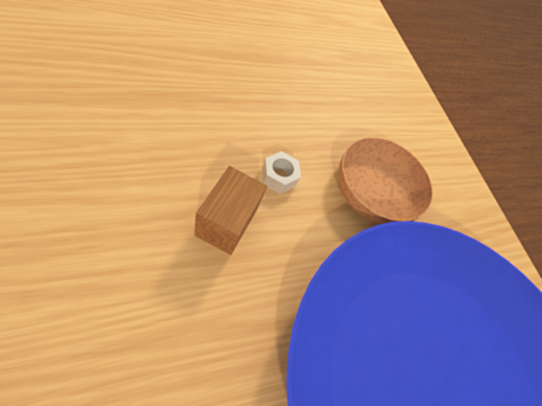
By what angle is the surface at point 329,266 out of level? 41°
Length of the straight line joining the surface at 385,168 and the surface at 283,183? 5.0 inches
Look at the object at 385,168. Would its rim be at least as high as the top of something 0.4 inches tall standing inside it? yes
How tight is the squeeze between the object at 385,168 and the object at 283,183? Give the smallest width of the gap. 1.6 inches
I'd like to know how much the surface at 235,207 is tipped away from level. 0°
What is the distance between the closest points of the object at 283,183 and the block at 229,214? 1.1 inches
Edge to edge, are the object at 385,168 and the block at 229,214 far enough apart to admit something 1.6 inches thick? yes
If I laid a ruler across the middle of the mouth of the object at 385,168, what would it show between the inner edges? 3.7 inches
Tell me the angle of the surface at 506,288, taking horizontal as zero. 33°
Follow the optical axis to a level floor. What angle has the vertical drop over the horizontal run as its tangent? 59°
